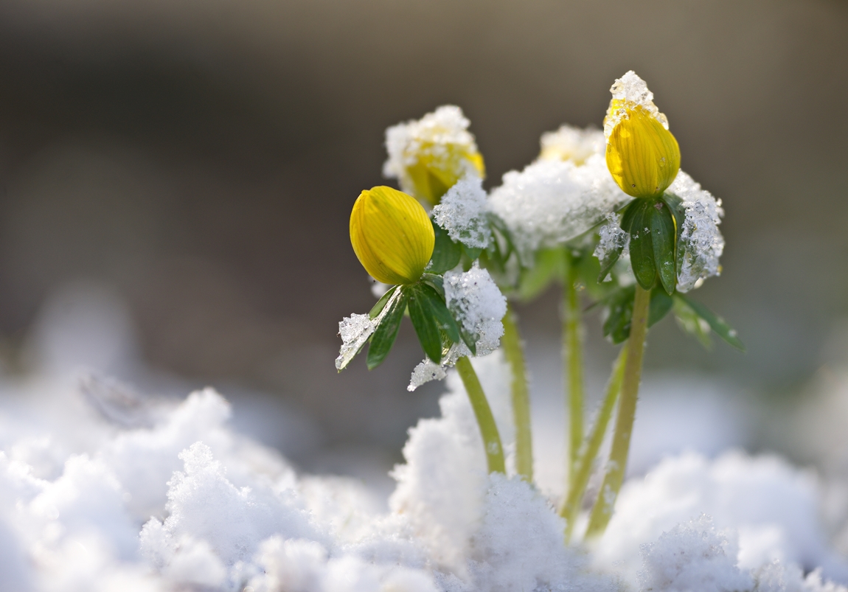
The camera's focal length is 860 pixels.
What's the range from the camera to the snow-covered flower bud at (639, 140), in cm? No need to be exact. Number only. 15
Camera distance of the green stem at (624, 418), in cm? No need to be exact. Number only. 17
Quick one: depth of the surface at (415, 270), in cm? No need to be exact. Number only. 15
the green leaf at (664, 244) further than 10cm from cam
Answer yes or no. yes
